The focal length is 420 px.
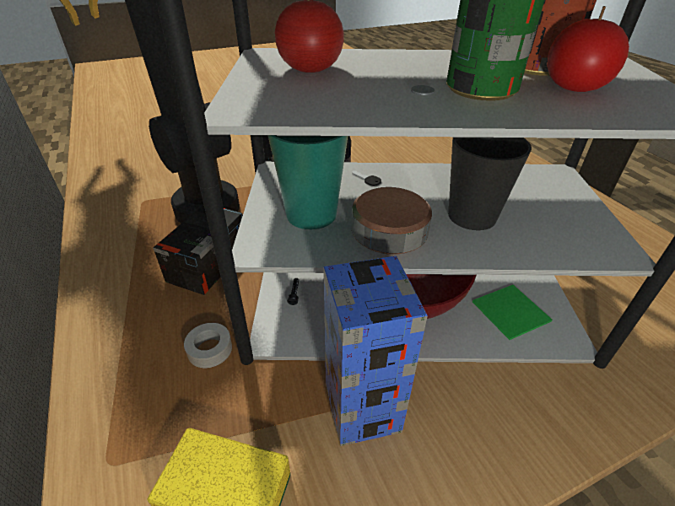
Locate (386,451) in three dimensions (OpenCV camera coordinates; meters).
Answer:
(0.051, 0.207, 0.440)

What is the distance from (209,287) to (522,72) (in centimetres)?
47.6

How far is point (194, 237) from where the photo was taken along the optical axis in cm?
60.2

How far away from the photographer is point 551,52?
1.249ft

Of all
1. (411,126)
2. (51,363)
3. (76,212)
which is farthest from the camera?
(51,363)

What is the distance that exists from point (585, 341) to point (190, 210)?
0.620 metres

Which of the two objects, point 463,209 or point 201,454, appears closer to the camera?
point 201,454

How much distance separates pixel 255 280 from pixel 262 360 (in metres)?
0.146

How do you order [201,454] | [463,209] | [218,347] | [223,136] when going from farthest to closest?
[223,136]
[218,347]
[463,209]
[201,454]

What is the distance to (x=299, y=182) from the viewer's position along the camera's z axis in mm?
427

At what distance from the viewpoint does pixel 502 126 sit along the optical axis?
33.3 centimetres

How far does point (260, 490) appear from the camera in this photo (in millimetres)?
374

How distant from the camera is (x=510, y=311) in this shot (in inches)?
22.62

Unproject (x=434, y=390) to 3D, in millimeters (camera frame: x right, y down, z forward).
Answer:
(113, 162, 494)

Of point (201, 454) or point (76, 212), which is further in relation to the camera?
point (76, 212)

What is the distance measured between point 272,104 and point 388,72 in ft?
0.462

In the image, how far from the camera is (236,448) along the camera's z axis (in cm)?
40.3

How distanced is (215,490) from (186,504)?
0.084ft

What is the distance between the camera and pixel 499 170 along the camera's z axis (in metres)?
0.414

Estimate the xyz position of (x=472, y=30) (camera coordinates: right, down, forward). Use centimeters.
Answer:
(11.0, -18.2, 34.5)

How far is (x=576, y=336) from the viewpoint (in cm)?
54.8

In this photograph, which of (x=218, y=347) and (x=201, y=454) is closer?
(x=201, y=454)

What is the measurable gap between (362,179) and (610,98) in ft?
0.922
